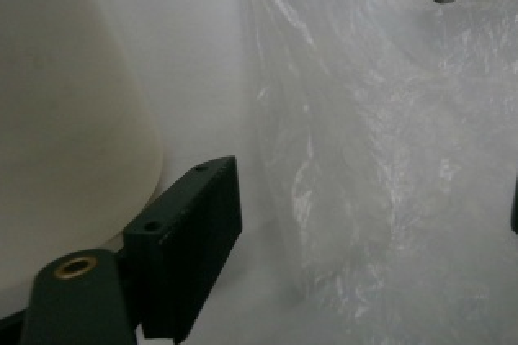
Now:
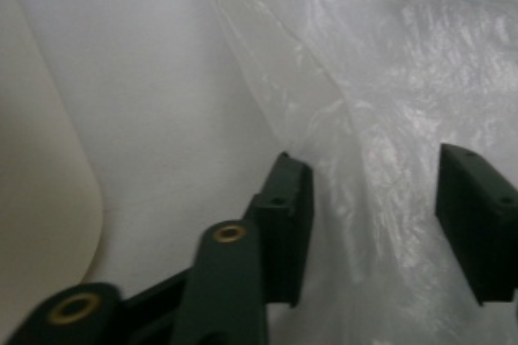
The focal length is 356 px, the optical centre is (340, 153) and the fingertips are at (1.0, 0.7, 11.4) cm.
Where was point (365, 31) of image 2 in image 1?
[399, 34]
